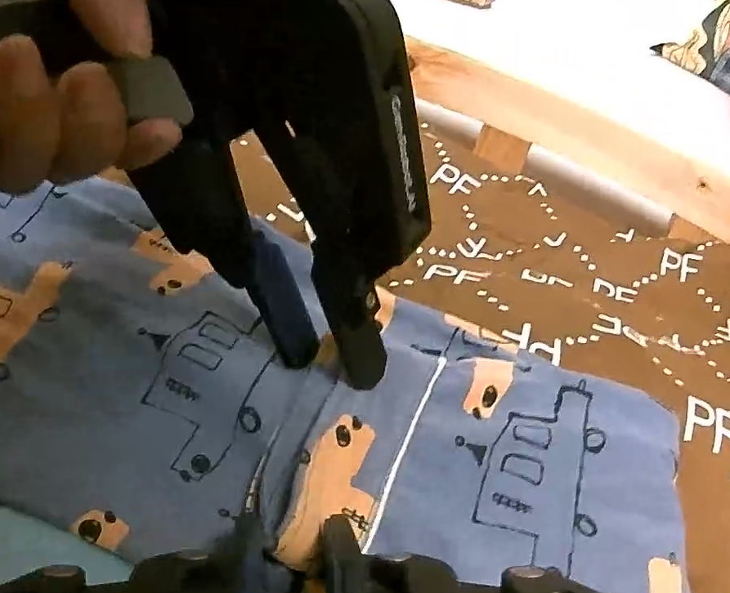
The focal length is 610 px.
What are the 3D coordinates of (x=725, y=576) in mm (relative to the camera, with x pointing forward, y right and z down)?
(212, 163, 113)

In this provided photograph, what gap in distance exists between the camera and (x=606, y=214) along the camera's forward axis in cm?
51.2

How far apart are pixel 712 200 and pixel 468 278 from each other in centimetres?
29.4

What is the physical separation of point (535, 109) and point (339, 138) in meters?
0.401

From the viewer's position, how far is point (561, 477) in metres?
0.204

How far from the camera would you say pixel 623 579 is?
0.571 ft

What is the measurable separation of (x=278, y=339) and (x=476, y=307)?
11.7 cm

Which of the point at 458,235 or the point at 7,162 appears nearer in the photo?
the point at 7,162

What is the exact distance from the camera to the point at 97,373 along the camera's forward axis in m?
0.211

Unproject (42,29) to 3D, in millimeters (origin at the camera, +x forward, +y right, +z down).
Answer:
(116, -70, -64)

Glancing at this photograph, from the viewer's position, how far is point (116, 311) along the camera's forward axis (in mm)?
239

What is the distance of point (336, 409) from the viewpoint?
0.691 ft

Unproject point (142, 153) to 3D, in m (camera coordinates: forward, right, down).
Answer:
(0.153, -0.058, -0.040)

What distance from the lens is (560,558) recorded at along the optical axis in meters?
0.178

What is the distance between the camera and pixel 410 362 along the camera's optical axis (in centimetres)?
23.7

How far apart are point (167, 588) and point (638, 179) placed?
518 millimetres

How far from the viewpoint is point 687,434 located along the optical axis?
25.5 centimetres

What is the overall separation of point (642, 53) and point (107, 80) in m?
0.550

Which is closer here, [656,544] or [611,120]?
[656,544]

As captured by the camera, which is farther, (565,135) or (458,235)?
(565,135)

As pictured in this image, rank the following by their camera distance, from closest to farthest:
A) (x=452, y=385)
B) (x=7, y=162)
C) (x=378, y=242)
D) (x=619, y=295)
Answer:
(x=7, y=162), (x=378, y=242), (x=452, y=385), (x=619, y=295)

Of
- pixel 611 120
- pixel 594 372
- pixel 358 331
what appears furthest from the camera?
pixel 611 120

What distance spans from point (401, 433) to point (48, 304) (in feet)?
0.509
